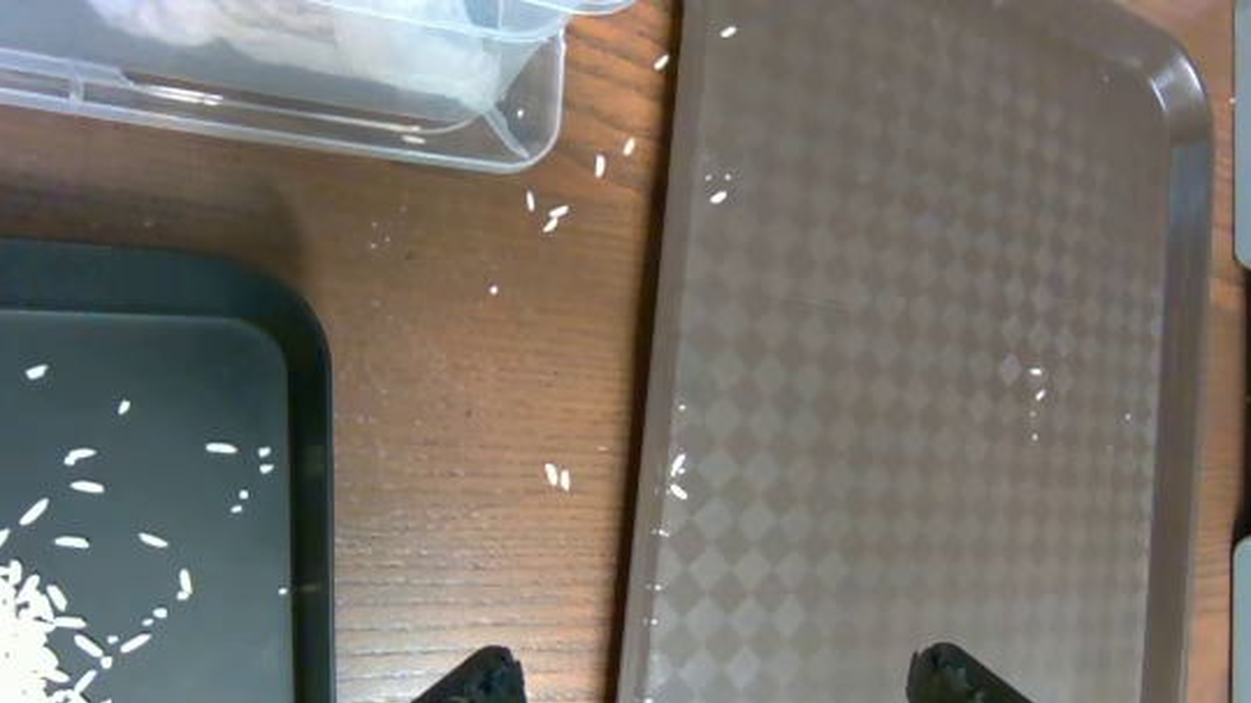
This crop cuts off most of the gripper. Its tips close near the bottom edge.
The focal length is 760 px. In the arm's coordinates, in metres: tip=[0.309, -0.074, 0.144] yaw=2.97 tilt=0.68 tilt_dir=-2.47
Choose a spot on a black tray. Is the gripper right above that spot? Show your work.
Black tray: pixel (165, 332)
Going straight down, the gripper lands at: (467, 540)
Offset right in the image ≈ -0.078 m
Offset up in the image ≈ 0.058 m
Image right, in the arm's axes = (cos(yaw), sin(yaw)) = (cos(2.97), sin(2.97)) = (-0.985, 0.171)
Image up, in the arm's axes = (-sin(yaw), cos(yaw)) = (-0.171, -0.985)
Move = offset right × image right + offset up × image up = -0.078 × (-0.985, 0.171) + 0.058 × (-0.171, -0.985) = (0.067, -0.070) m
Target = tip + move = (0.309, -0.074) + (0.067, -0.070) = (0.376, -0.144) m
Length of the move = √(0.067² + (-0.070)²) = 0.097 m
Lined up (within 0.02 m)? 0.097 ≥ 0.02, so no
